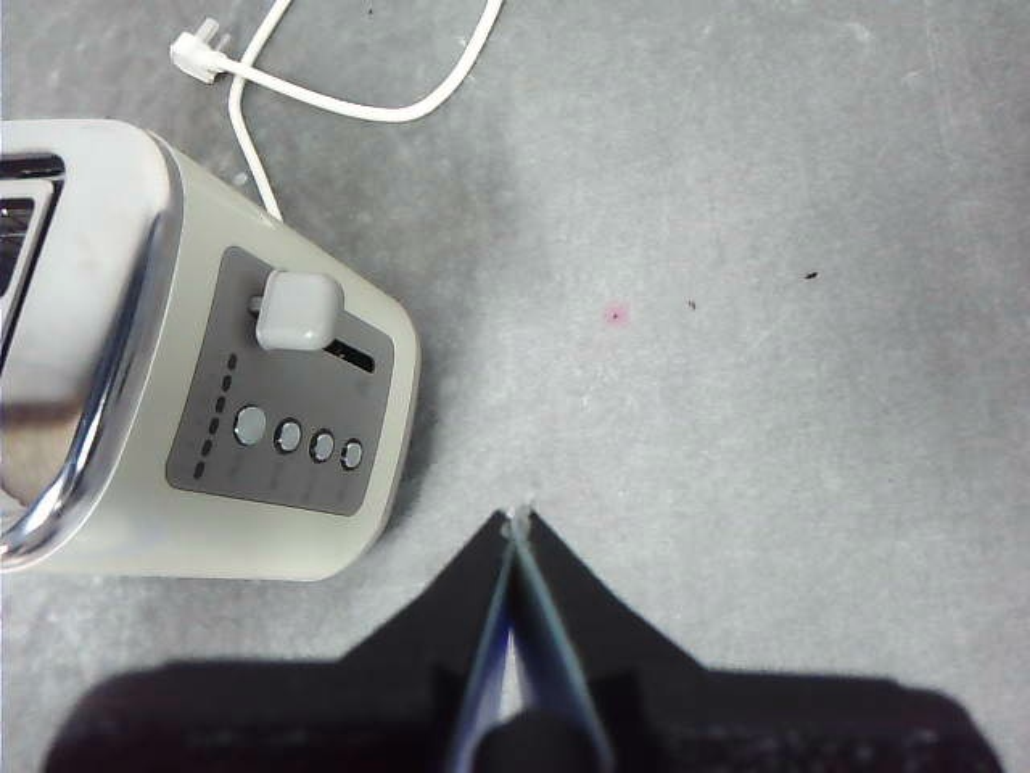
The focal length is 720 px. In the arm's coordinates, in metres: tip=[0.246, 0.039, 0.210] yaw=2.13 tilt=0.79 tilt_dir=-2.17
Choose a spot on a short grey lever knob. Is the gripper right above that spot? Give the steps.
Short grey lever knob: at (300, 308)
Spot straight below the gripper: (700, 592)
Error right in the picture ≈ -0.099 m
Error up in the picture ≈ 0.081 m
Picture right, in the arm's axes = (cos(yaw), sin(yaw)) = (cos(2.13), sin(2.13)) = (-0.531, 0.848)
Picture up, in the arm's axes = (-sin(yaw), cos(yaw)) = (-0.848, -0.531)
Move = error right × picture right + error up × picture up = -0.099 × (-0.531, 0.848) + 0.081 × (-0.848, -0.531) = (-0.016, -0.127) m
Target = tip + move = (0.246, 0.039) + (-0.016, -0.127) = (0.230, -0.088) m
Distance to move = √((-0.016)² + (-0.127)²) = 0.128 m
Lined up (within 0.02 m)? 0.128 ≥ 0.02, so no
